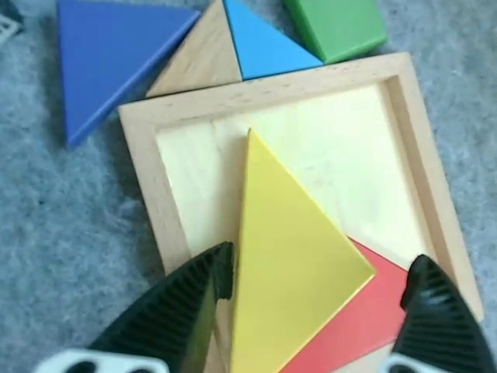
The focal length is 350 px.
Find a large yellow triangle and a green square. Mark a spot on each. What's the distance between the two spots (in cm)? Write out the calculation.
Large yellow triangle: at (300, 270), depth: about 11.1 cm
Green square: at (338, 30), depth: about 13.8 cm
Gap across the image: about 8.9 cm
Depth gap = 13.8 - 11.1 = 2.7 cm
Distance = sqrt(gap across the image^2 + depth gap^2) = sqrt(8.9^2 + 2.7^2) = 9.3 cm
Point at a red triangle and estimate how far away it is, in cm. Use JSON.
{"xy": [368, 322], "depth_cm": 13.0}
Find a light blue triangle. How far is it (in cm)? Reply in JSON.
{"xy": [266, 54], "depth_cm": 12.8}
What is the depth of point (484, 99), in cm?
17.1
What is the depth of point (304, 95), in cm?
13.4
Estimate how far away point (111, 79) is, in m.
0.110
